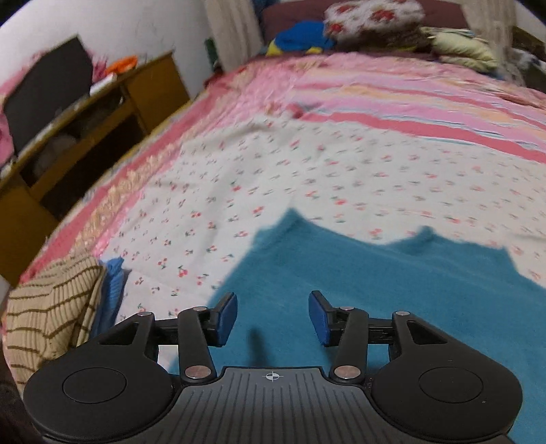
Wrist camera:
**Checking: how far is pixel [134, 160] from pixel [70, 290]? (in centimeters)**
About 49.2 centimeters.

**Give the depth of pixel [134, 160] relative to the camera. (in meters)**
It's 0.606 meters away.

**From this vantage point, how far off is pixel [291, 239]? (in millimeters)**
It's about 237 millimeters away.

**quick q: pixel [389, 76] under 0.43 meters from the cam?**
No.

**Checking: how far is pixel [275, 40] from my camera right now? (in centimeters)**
Pixel [275, 40] sits about 137.4 centimeters away.

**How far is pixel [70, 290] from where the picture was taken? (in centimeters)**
It's about 22.5 centimeters away.

